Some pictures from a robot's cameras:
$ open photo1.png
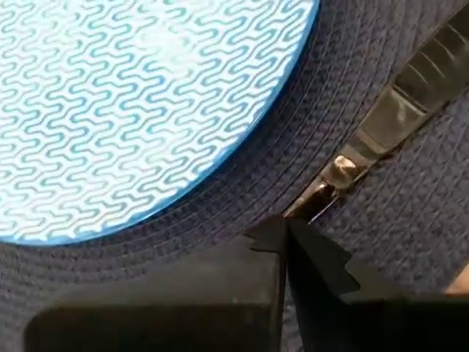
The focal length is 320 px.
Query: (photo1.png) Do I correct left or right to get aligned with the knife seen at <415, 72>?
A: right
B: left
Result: A: right
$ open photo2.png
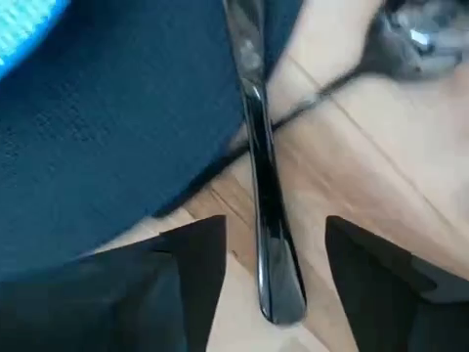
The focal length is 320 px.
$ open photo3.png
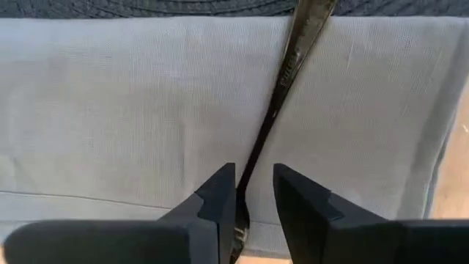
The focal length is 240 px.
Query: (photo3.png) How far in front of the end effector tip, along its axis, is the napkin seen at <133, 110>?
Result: 17 millimetres
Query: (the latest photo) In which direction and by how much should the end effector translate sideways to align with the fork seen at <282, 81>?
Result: Right 10 millimetres
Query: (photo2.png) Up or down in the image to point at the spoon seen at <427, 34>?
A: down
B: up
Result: B: up
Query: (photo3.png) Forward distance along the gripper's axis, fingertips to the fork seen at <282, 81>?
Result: 10 millimetres
